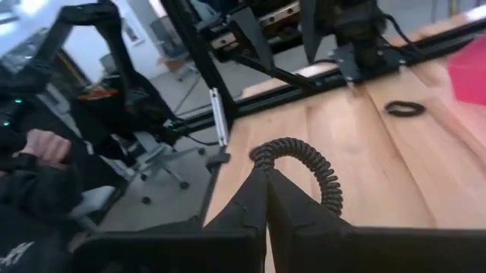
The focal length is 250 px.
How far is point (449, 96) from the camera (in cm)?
41.6
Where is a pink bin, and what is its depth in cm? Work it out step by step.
Location: (468, 61)
Edge pixels: (467, 45), (467, 101)
Size in pixels = 101 - 45 = 56 px
Actual size ~ 8.9 cm
Depth = focal length * actual size / size in pixels = 250 * 8.9 / 56 = 39.7 cm
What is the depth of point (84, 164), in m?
1.94
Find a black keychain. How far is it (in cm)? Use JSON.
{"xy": [393, 107], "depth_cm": 45.1}
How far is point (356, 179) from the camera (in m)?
0.37
